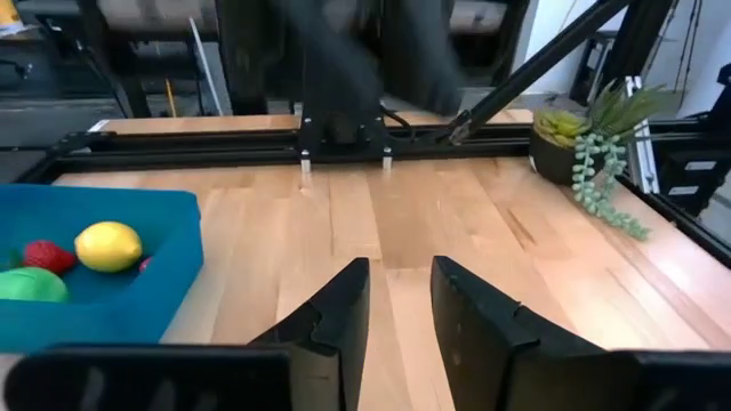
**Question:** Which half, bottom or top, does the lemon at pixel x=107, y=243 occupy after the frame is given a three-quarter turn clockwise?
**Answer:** bottom

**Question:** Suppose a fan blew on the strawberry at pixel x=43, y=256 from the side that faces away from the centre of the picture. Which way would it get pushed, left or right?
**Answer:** right

